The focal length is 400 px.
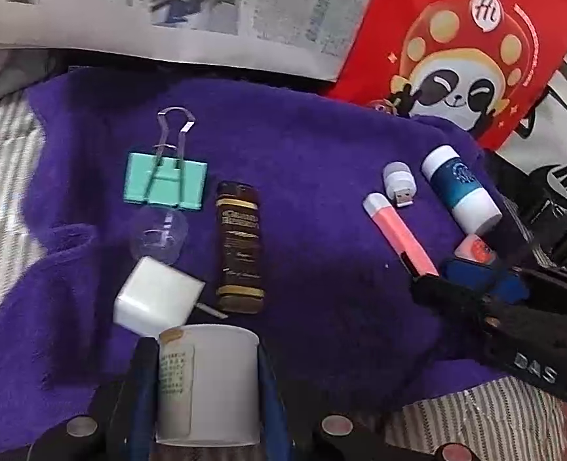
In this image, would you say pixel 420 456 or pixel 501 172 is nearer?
pixel 420 456

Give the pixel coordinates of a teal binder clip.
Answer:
[165, 180]

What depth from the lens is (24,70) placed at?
226mm

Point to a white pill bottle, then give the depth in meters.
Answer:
[210,393], 0.093 meters

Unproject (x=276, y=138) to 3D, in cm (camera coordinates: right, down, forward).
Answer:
(-0.4, -6.5, 28.2)

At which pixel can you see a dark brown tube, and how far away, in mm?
(240,247), 205 mm

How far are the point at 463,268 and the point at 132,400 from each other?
0.748 feet

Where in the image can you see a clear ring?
(158, 237)

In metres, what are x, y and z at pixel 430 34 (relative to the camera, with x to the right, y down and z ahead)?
(0.124, -0.154, 0.280)

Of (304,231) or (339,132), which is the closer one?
(304,231)

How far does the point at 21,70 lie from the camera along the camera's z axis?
223mm

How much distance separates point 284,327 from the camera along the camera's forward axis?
0.196 meters

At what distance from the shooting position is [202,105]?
25.3 centimetres

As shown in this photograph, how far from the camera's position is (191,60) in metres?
0.228

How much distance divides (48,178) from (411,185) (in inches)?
9.39

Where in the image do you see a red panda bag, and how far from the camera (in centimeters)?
[476, 2], 26.2 centimeters

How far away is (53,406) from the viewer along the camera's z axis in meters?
0.104

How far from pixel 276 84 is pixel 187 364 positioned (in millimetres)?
237

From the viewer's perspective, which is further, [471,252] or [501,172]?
[501,172]

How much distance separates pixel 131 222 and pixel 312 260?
103 millimetres

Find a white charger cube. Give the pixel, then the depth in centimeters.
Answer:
[156,297], 15.3 centimeters

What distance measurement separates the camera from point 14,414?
100 mm

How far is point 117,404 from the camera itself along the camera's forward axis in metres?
0.078
